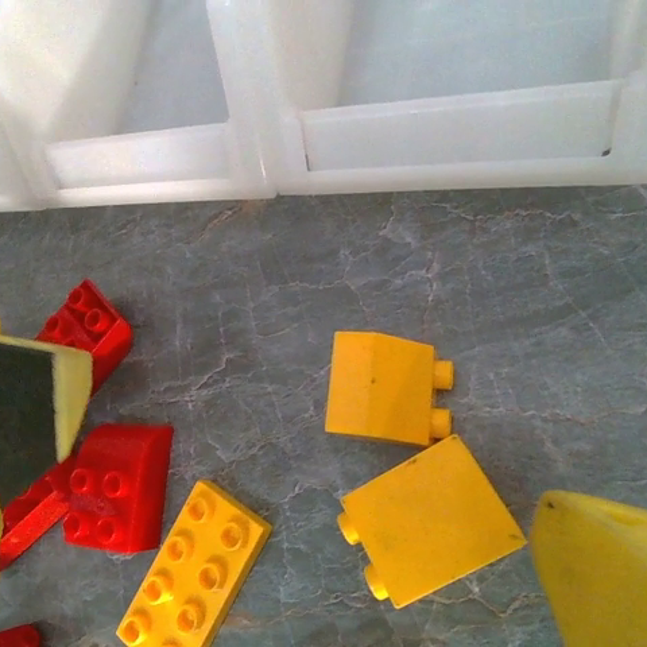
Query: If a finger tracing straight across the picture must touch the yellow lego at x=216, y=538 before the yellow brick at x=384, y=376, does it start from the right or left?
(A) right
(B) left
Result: B
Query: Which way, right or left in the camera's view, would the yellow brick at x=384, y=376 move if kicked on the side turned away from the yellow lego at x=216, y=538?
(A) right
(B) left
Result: B
